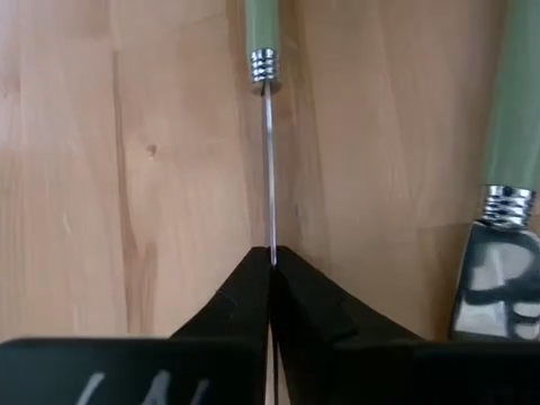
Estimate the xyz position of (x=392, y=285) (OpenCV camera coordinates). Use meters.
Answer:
(0.030, 0.021, 0.094)

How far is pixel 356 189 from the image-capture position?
9.9 centimetres

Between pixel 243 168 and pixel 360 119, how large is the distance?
35mm

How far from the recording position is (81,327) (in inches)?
4.73

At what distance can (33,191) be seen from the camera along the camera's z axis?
0.131 m

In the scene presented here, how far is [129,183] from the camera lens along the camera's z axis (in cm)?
12.0

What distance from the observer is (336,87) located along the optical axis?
0.339 feet

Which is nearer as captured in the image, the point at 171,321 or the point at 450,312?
the point at 450,312

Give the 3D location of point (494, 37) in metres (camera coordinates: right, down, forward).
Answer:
(0.054, -0.040, 0.093)

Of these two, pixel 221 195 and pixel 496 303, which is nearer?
pixel 496 303

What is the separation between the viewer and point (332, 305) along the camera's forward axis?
7.1cm

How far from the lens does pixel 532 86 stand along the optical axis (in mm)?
83

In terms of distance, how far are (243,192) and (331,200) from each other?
0.082ft

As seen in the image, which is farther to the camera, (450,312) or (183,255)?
(183,255)

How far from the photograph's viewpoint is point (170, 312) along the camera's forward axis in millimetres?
112

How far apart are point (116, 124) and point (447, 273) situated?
0.363ft
